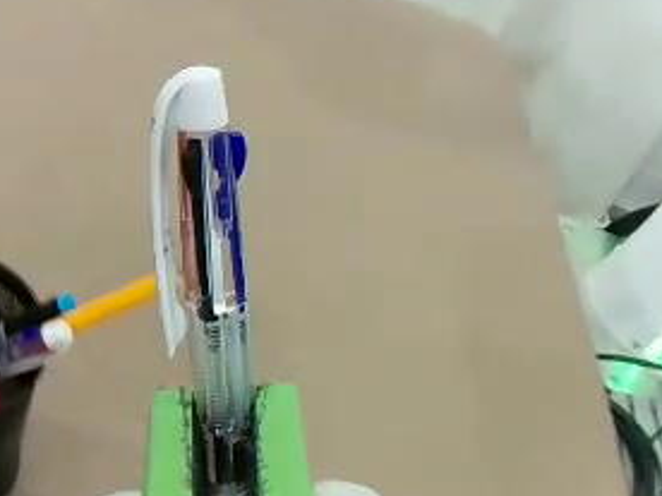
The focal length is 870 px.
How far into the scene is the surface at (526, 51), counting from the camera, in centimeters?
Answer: Maybe 192.1 centimeters.
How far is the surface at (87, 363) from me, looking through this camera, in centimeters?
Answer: I'd estimate 43.4 centimeters.
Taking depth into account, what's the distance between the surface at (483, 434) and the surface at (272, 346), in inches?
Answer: Estimated: 5.5 inches.
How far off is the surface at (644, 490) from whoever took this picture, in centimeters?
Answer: Approximately 71.2 centimeters.
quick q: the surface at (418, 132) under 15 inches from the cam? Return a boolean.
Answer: false
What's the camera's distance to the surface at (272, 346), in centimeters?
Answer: 49.3 centimeters.
